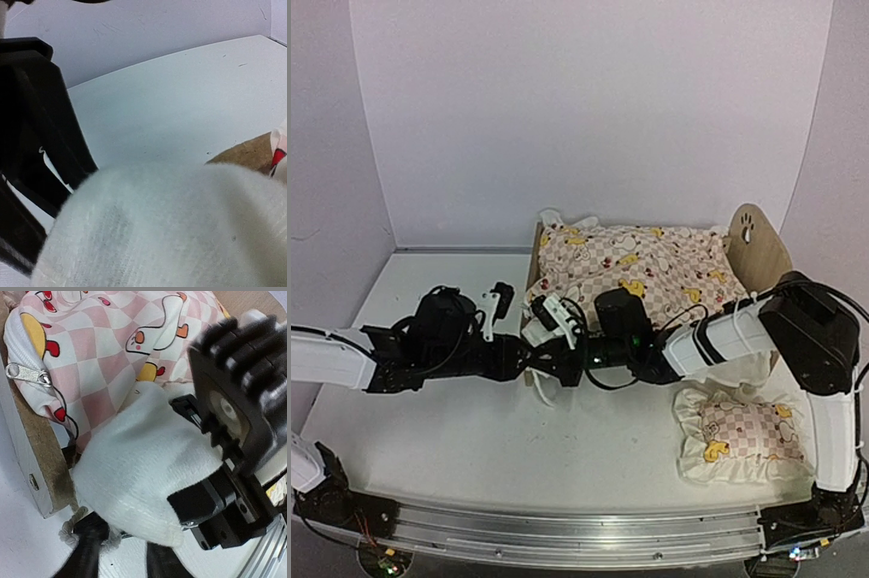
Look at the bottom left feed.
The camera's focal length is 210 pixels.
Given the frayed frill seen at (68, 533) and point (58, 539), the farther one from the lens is point (58, 539).
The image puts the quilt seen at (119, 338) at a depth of 12 cm.
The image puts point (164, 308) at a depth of 12 cm.
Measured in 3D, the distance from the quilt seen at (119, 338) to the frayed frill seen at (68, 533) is 13 cm.
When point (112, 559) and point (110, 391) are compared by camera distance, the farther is point (112, 559).
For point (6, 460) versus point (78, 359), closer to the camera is point (78, 359).
